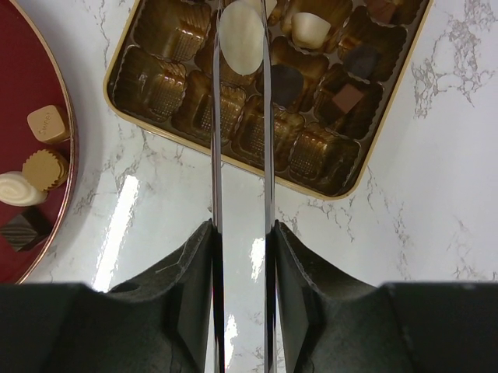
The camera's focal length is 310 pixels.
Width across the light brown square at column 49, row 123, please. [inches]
roughly 1.1 in
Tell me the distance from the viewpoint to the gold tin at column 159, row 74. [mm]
240 mm, roughly.
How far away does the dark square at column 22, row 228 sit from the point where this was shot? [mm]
Roughly 229 mm.
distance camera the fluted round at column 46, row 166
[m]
Somewhere near 0.225 m.
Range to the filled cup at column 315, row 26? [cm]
It's 21.8 cm away.
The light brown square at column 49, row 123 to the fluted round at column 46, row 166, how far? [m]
Looks like 0.034 m.
